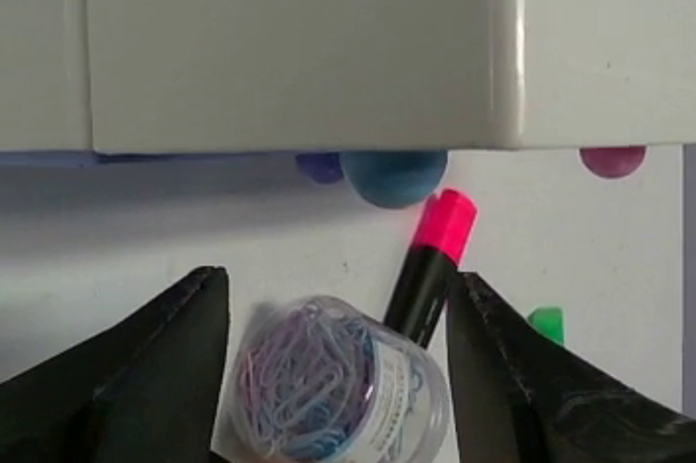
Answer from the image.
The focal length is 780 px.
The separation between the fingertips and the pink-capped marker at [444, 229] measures 8 inches.
